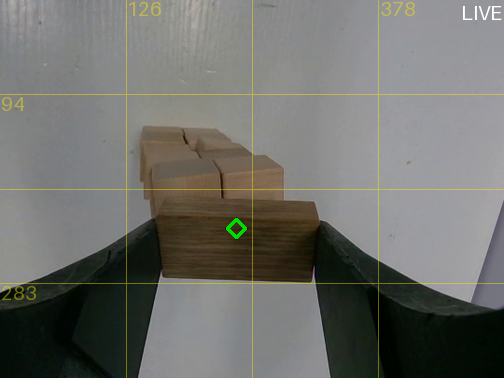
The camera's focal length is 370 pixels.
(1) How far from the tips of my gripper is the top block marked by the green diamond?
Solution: 1.7 centimetres.
